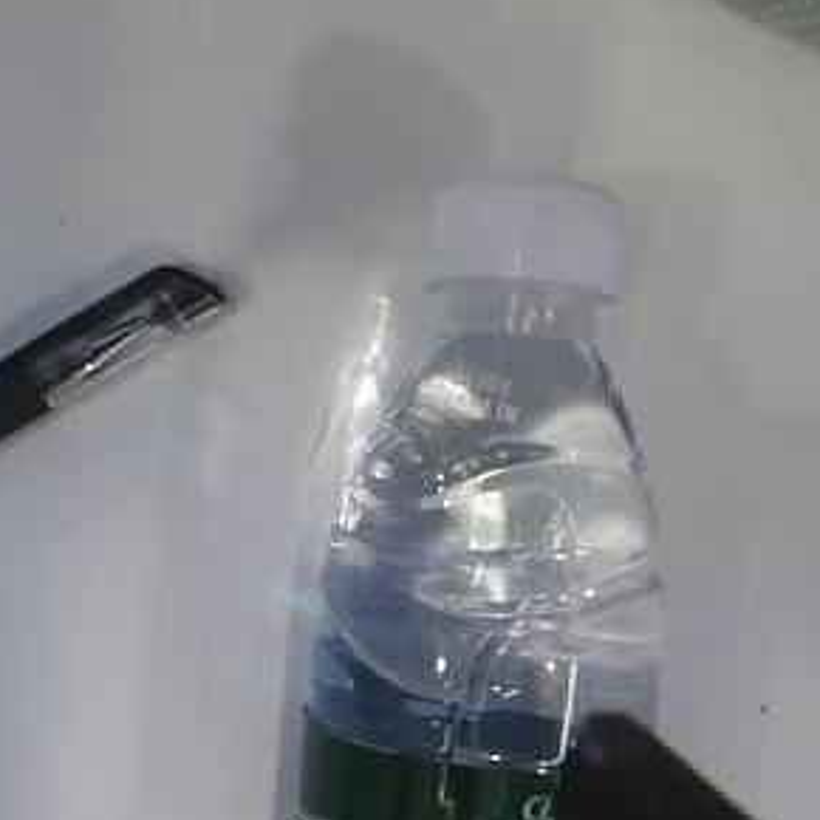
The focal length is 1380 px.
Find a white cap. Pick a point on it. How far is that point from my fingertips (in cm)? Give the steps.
Where the fingertips would meet: at (235, 757), depth ≈ 12.1 cm
White cap: at (552, 230), depth ≈ 23.0 cm
Ahead = object depth - fingertip depth = 23.0 - 12.1 = 10.9 cm
Right of the fingertips ≈ 5.2 cm
Down from the fingertips ≈ -6.5 cm
Total distance = sqrt(ahead^2 + right^2 + down^2) = sqrt(10.9^2 + 5.2^2 + (-6.5)^2) = 13.7 cm
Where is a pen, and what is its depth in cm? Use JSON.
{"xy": [91, 349], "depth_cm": 25.9}
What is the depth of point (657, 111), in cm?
27.2
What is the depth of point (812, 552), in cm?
27.9
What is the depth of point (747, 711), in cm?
27.9
